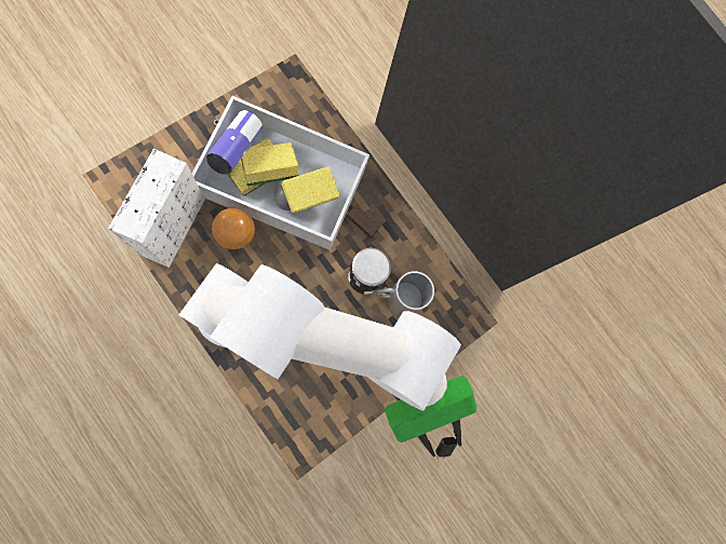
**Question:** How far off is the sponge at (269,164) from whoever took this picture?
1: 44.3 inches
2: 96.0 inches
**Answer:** 1

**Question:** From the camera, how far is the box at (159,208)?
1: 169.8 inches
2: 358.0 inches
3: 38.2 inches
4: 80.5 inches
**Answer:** 3

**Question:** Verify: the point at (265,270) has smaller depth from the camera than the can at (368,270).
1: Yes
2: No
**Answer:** 1

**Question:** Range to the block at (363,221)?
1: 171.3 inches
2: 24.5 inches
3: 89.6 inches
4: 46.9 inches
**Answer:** 4

